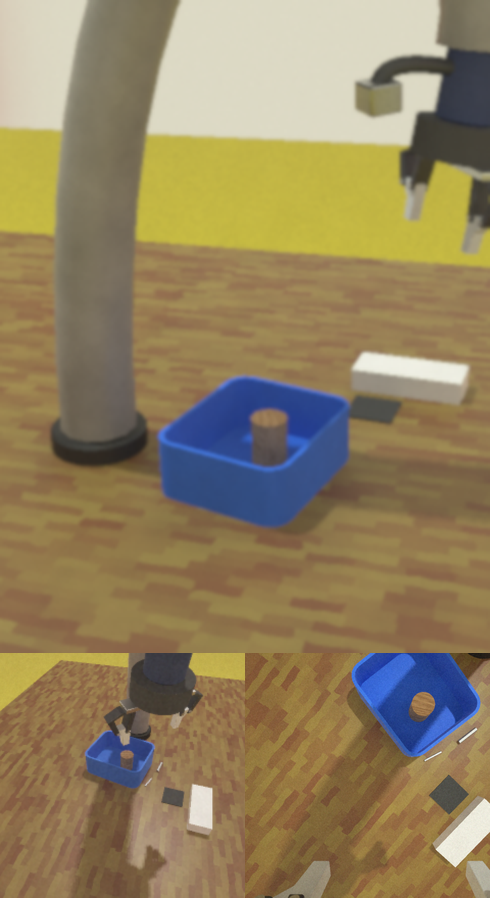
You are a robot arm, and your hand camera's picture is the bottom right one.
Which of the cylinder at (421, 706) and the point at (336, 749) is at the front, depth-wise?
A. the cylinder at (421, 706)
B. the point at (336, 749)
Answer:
A.
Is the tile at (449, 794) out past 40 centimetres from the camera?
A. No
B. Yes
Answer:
A.
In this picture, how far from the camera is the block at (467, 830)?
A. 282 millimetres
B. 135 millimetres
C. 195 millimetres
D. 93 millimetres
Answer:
A.
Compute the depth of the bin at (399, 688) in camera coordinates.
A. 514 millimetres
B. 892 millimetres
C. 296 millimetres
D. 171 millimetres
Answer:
C.
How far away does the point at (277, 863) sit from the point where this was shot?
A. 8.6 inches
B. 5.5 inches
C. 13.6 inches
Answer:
C.
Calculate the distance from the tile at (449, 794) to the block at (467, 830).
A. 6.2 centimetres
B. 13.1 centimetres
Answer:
A.
